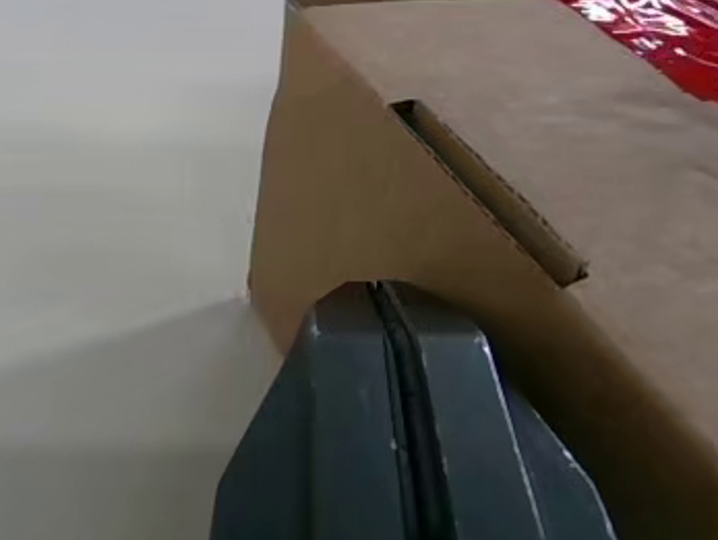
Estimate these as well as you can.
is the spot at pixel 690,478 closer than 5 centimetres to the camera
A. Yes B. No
B.
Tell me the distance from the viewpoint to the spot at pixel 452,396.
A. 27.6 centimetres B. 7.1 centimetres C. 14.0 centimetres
B.
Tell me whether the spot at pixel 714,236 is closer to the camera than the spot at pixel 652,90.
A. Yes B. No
A.
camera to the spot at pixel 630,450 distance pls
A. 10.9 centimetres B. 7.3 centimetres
B.
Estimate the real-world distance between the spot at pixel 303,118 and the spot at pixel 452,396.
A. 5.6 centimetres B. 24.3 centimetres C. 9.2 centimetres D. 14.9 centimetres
A.
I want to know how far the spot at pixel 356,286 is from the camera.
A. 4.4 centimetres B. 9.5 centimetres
B.
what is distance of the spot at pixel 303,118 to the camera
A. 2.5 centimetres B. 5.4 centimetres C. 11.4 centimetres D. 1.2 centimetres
C.
